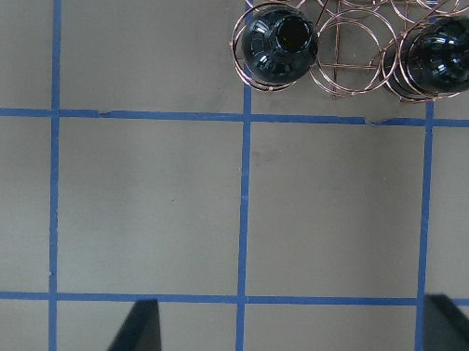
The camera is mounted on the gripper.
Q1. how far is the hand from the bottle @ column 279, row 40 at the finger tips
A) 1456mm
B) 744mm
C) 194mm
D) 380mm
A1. C

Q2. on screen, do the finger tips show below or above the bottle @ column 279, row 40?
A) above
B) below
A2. B

